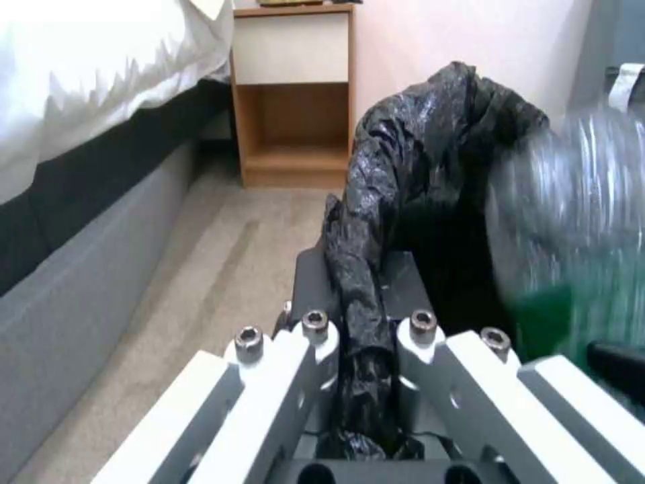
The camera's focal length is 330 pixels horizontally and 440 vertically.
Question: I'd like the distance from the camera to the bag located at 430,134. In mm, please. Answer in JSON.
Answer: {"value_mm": 138}

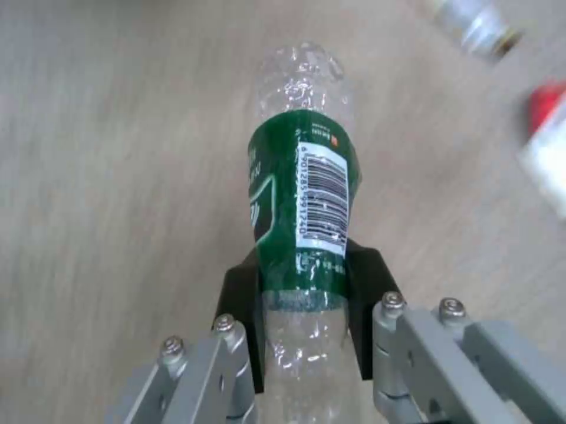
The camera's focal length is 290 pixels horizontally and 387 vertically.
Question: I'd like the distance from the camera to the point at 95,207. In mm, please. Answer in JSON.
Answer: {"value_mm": 196}

